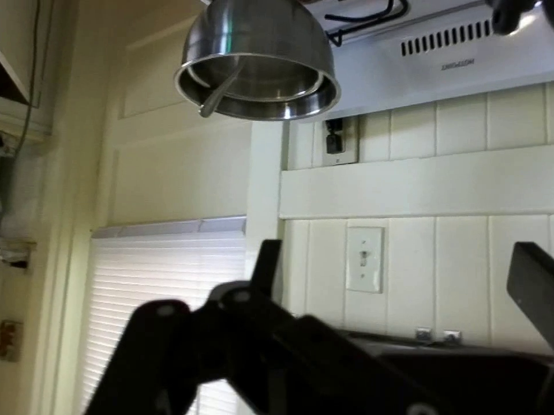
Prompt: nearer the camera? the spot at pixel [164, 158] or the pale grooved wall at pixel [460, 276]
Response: The pale grooved wall at pixel [460, 276].

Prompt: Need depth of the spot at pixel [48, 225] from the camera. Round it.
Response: 58 inches.

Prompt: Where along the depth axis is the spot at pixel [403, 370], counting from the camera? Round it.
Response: 3 inches.

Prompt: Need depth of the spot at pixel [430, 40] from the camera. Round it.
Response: 23 inches.

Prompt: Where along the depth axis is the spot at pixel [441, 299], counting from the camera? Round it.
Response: 25 inches.

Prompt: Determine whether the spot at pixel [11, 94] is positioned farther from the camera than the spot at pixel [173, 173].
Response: Yes.

